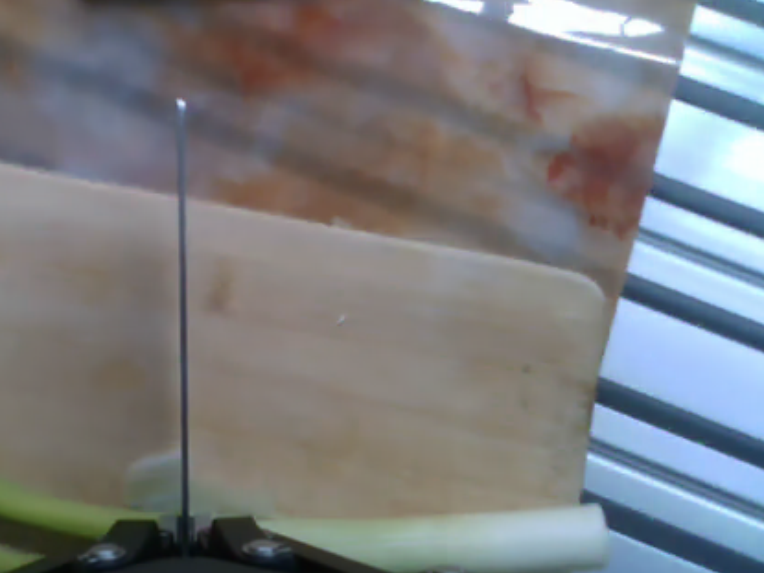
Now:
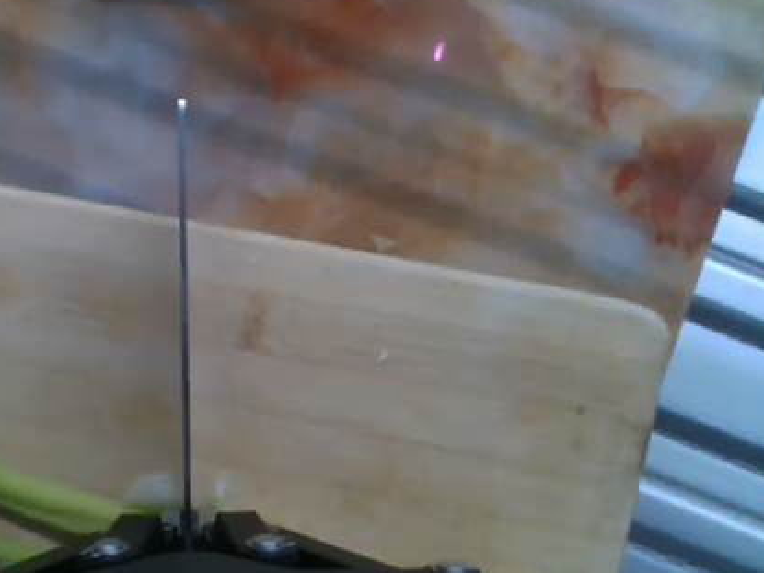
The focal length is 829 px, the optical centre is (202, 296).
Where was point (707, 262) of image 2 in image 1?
[637, 243]
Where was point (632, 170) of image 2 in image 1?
[564, 160]
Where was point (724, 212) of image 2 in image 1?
[648, 199]
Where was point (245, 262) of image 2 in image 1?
[216, 232]
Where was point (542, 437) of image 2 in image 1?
[493, 395]
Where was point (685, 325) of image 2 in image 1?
[621, 298]
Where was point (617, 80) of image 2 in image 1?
[546, 82]
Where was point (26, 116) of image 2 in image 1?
[16, 107]
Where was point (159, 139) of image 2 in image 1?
[139, 130]
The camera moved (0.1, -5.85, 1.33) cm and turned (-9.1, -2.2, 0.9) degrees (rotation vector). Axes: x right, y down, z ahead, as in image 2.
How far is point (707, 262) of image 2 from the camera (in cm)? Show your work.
Match in image 1: (637, 243)
Lens distortion: small
Corrected for the turn = (637, 243) rotated by (9.1, 2.2, -0.9) degrees = (688, 98)
Shift in y = 98 - 262 = -164 px
Pixels from centre = 98 - 296 = -198 px
Depth = (focal length * move down - pixels from centre * move ahead) / shift = (829 * (-5.85) - (-198) * 1.33) / (-164) = (-4849.65 - (-263.34)) / (-164) = -4586.31 / (-164) = 28.0 cm
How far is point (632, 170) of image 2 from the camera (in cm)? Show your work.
Match in image 1: (564, 160)
Lens distortion: small
Corrected for the turn = (564, 160) rotated by (9.1, 2.2, -0.9) degrees = (615, 10)
Shift in y = 10 - 170 = -160 px
Pixels from centre = 10 - 296 = -286 px
Depth = (focal length * move down - pixels from centre * move ahead) / shift = (829 * (-5.85) - (-286) * 1.33) / (-160) = (-4849.65 - (-380.38)) / (-160) = -4469.27 / (-160) = 27.9 cm
